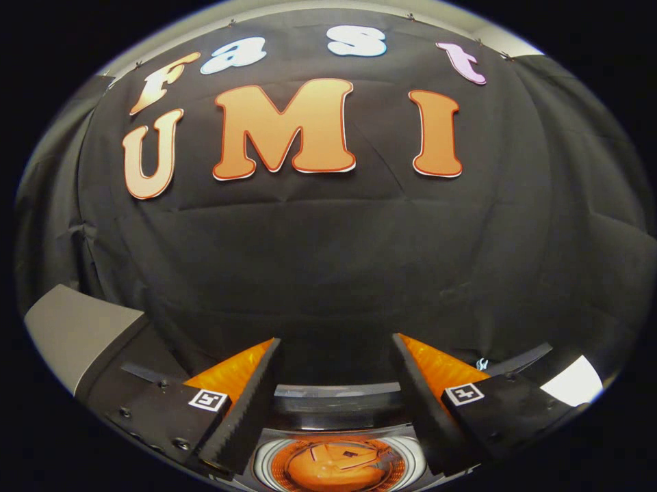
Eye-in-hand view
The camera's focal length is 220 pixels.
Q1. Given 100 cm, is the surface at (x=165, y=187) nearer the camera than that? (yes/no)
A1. yes

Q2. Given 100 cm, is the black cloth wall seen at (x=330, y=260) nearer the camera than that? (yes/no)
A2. yes

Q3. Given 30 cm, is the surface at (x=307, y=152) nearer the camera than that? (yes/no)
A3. no

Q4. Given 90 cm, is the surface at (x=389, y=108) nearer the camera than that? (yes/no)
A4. yes

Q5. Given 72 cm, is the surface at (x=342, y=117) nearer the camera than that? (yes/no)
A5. yes

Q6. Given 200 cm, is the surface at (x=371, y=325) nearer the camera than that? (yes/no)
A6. yes

